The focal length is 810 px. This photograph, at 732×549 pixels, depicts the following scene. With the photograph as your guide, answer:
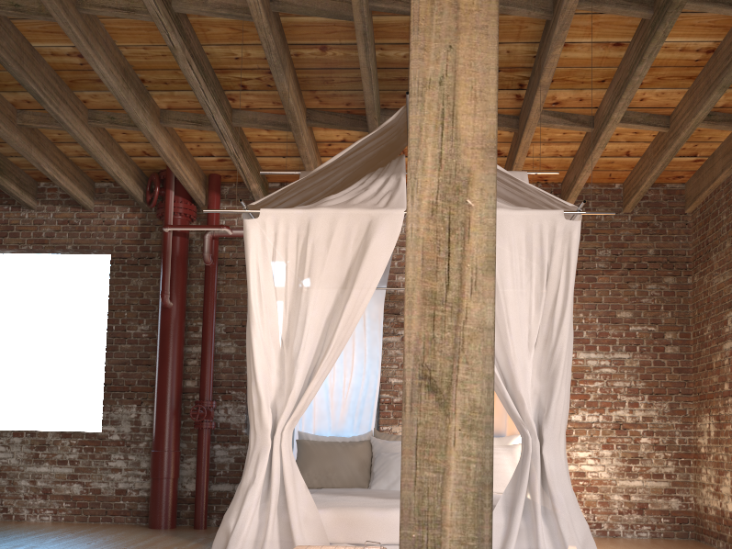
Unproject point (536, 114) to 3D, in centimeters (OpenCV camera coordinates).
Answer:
(122, -113, 596)

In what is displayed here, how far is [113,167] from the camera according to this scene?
7211mm

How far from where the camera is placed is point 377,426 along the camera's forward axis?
7.70 m

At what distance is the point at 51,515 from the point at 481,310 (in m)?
6.51

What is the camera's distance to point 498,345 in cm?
427

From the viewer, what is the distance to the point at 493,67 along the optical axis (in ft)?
8.90

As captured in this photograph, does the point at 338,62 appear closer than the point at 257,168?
Yes

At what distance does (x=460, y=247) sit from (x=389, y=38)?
3.30 m

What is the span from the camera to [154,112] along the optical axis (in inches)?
257

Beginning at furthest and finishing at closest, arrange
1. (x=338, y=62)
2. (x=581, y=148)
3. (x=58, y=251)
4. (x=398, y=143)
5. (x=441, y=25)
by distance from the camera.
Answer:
(x=58, y=251) → (x=581, y=148) → (x=338, y=62) → (x=398, y=143) → (x=441, y=25)

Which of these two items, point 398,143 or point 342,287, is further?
point 398,143

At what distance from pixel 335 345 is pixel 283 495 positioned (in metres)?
0.84

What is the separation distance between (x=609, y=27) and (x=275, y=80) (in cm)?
218

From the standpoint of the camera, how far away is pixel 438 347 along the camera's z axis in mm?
2540

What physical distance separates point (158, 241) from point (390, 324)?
96.6 inches

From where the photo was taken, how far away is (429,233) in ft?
8.58

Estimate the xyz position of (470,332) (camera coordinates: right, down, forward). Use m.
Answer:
(0.33, 0.18, 2.54)

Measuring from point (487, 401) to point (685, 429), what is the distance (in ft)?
18.7

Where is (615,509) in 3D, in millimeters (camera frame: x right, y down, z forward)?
(2337, 2185, 7332)

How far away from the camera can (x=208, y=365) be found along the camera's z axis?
24.9 feet

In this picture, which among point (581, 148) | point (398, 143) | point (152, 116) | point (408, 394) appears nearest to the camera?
point (408, 394)

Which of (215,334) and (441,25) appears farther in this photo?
(215,334)

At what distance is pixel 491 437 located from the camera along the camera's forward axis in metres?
2.47
